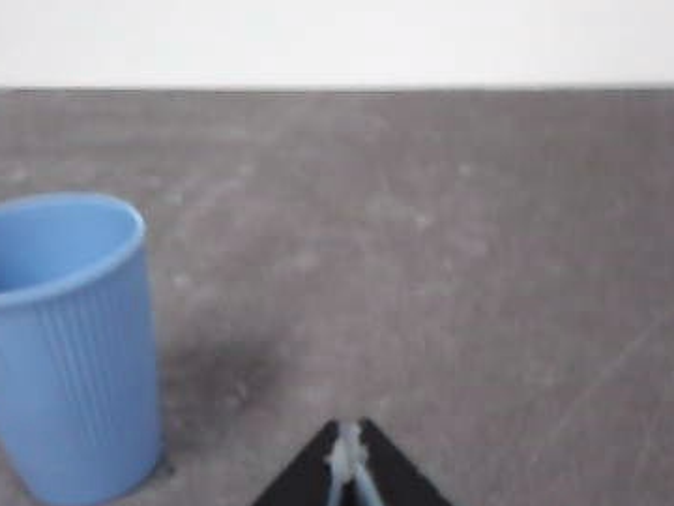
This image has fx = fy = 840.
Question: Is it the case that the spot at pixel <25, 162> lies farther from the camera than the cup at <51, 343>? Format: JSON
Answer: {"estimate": true}

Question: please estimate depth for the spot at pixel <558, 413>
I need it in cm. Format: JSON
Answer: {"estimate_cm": 36.0}

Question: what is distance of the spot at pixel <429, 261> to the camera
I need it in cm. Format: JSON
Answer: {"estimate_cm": 48.7}

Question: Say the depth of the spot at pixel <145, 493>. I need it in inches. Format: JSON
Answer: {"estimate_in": 13.3}

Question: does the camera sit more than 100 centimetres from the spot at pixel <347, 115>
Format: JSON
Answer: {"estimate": false}

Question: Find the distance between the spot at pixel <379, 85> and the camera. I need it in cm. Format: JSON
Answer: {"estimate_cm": 78.2}

